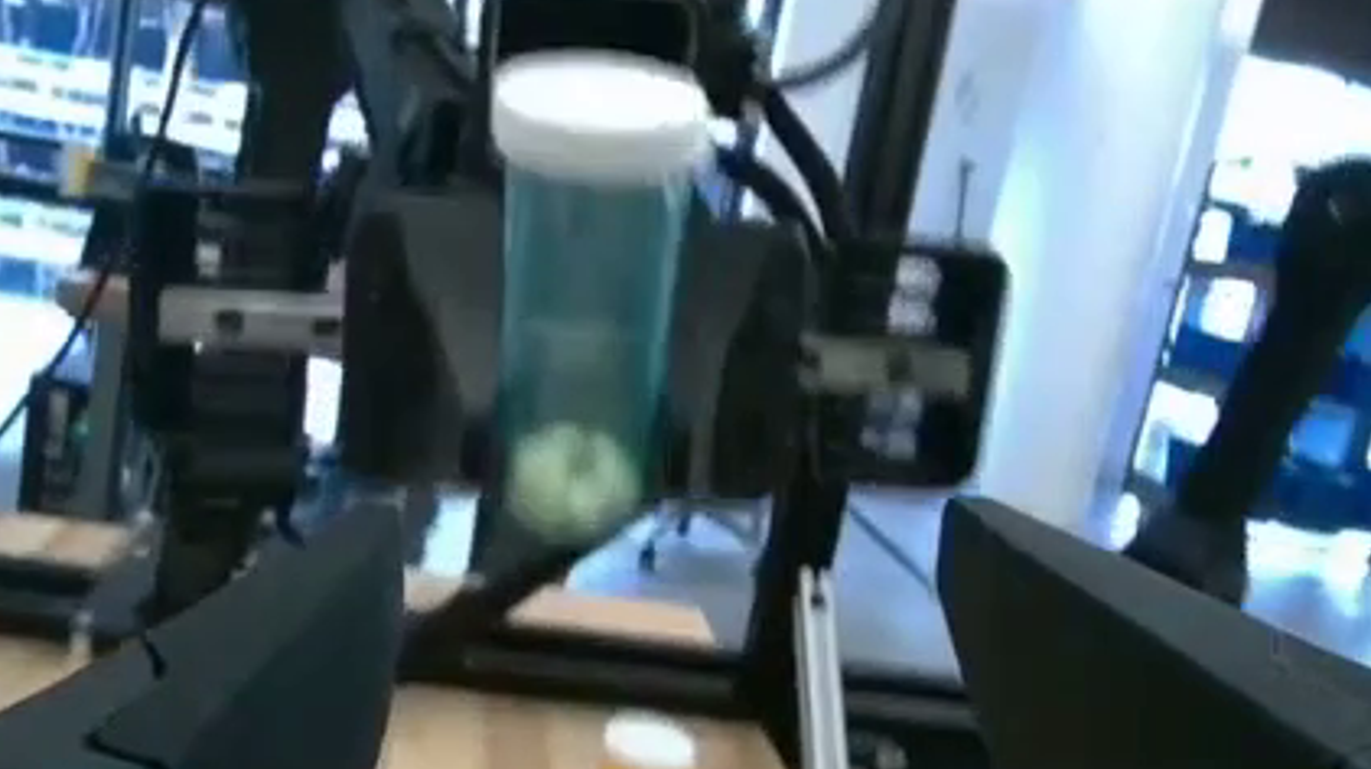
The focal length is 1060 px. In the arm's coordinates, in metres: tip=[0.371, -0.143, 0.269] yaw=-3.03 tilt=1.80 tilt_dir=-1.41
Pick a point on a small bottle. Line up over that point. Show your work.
Small bottle: pixel (597, 109)
Spot straight below the gripper: below the picture
Gap right in the picture: about -0.017 m
Gap up in the picture: about 0.021 m
Picture right, in the arm's axes = (cos(yaw), sin(yaw)) = (cos(-3.03), sin(-3.03)) = (-0.994, -0.111)
Picture up, in the arm's axes = (-sin(yaw), cos(yaw)) = (0.111, -0.994)
Move = gap right * picture right + gap up * picture up = -0.017 * (-0.994, -0.111) + 0.021 * (0.111, -0.994) = (0.019, -0.019) m
Target = tip + move = (0.371, -0.143) + (0.019, -0.019) = (0.390, -0.162) m
Distance to move = sqrt(0.019^2 + (-0.019)^2) = 0.027 m
Lined up already (within 0.02 m)? 0.027 >= 0.02, so no
